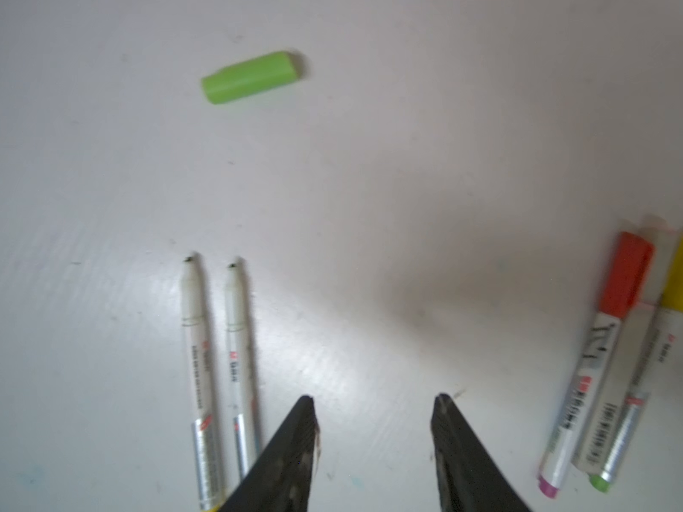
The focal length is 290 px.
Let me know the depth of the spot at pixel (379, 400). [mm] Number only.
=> 160
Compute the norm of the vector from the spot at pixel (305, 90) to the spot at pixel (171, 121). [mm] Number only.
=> 66
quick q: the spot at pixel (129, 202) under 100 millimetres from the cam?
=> No.
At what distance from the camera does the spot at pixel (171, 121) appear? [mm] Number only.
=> 147
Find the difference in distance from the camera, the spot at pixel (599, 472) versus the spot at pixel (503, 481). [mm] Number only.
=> 94
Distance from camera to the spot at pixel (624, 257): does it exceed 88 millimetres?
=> Yes.
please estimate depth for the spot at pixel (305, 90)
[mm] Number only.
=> 144
